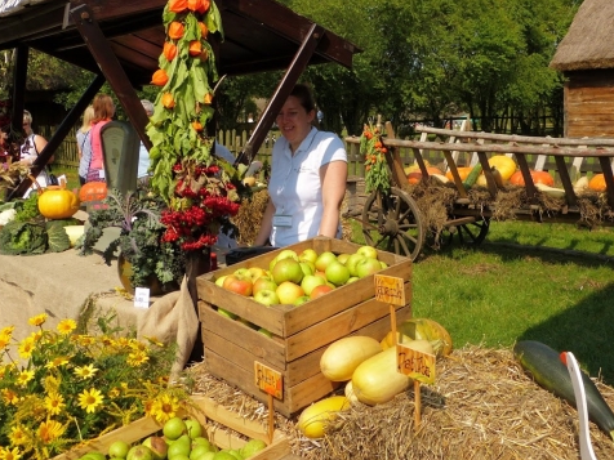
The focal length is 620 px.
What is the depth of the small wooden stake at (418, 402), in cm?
198.1
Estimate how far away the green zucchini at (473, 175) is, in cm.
706.2
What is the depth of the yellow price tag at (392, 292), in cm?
224.2
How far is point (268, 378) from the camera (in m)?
2.174
